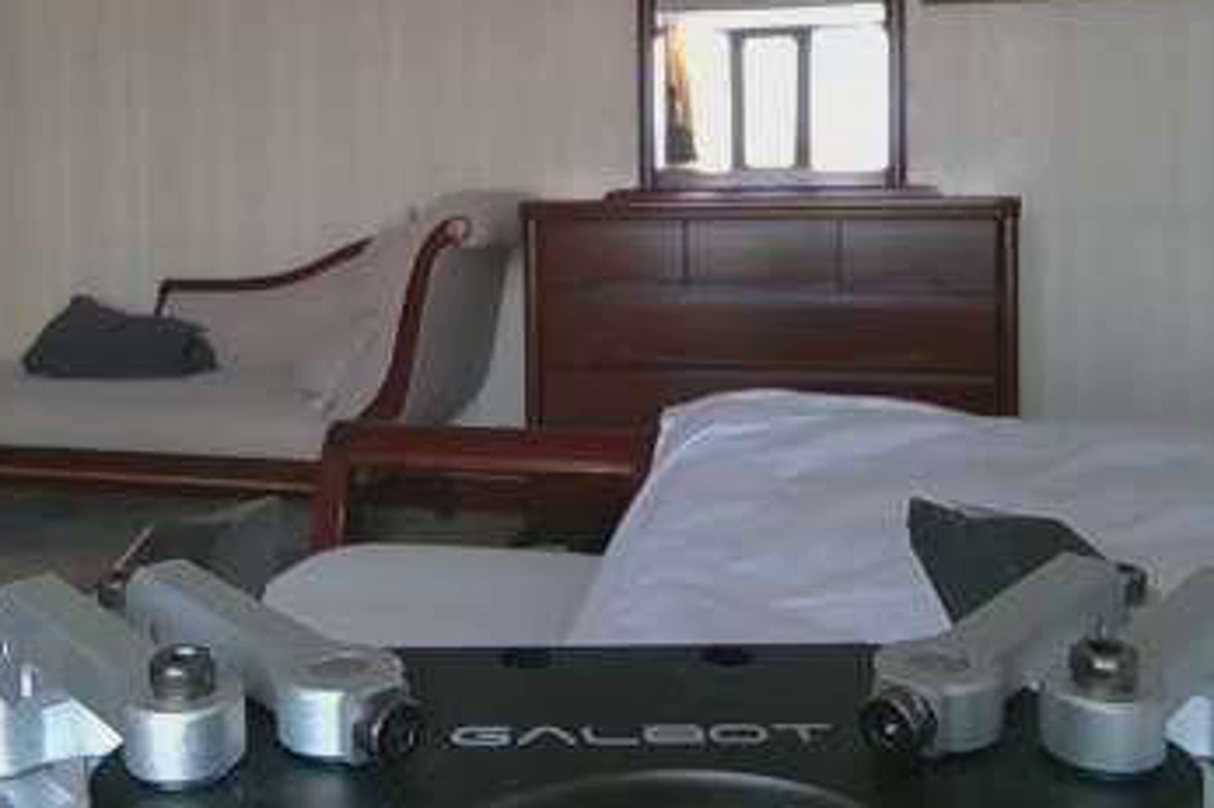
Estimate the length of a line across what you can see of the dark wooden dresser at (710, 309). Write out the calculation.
True size ~ 108.3 cm
Edges: (530, 309), (1016, 309)
Size in pixels = 1016 - 530 = 486 px
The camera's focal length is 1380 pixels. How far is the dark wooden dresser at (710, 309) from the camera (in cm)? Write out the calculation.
Distance = focal length * true size / size in pixels = 1380 * 108.3 / 486 = 307.5 cm
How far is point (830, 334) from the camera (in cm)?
308.3
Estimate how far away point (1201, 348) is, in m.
3.304
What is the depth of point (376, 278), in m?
3.226
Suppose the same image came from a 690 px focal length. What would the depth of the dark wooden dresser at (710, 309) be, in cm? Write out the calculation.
Distance = focal length * true size / size in pixels = 690 * 108.3 / 486 = 153.8 cm
